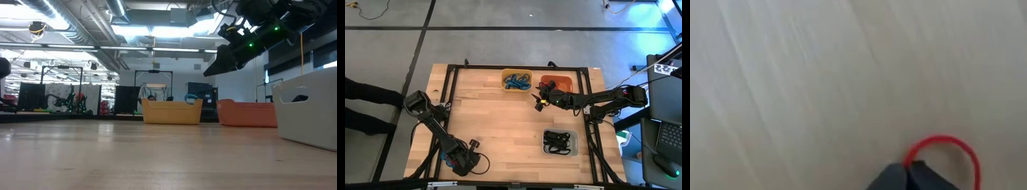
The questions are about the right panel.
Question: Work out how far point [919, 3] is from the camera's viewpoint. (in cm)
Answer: 10.1 centimeters.

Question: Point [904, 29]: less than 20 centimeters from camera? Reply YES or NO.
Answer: YES.

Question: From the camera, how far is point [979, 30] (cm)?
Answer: 10.2 centimeters.

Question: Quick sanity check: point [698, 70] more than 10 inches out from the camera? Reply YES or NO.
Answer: NO.

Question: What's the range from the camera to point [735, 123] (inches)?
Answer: 4.0 inches.

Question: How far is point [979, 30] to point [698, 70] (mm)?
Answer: 81 millimeters.

